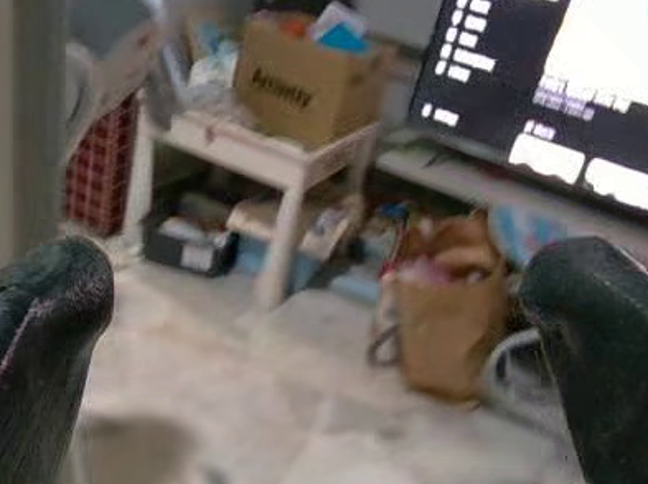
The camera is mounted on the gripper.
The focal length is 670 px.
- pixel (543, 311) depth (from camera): 9.9 cm
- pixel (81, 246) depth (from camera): 9.7 cm
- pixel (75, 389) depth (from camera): 8.5 cm
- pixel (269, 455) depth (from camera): 111.6 cm
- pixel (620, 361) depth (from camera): 8.0 cm
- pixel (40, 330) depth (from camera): 7.5 cm
